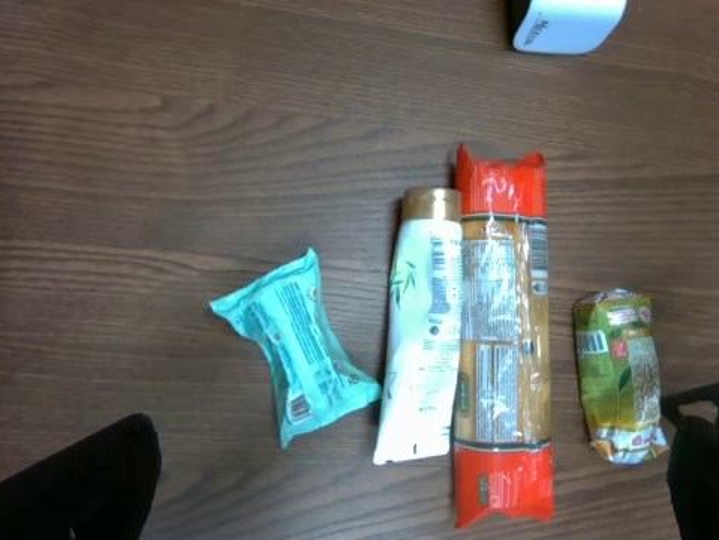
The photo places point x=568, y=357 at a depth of 419 millimeters.
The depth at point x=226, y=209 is 396 millimeters.
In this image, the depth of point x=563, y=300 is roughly 424 millimeters.
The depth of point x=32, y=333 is 371 millimeters.
